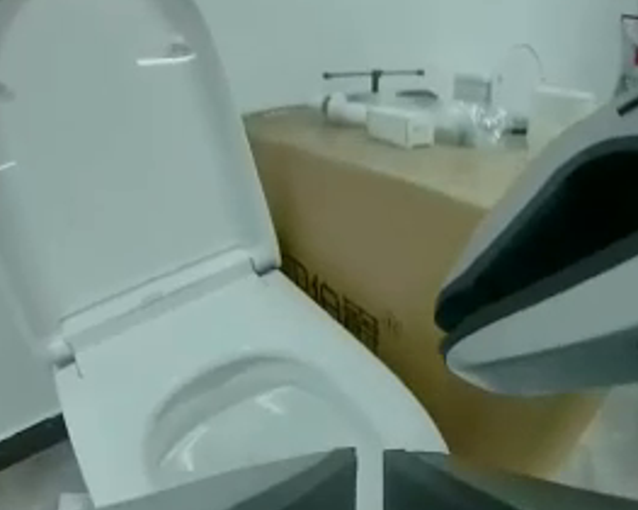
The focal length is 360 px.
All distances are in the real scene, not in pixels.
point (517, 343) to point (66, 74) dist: 23.1 inches.
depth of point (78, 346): 18.4 inches.
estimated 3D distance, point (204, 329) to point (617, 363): 20.4 inches.
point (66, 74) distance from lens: 16.9 inches.
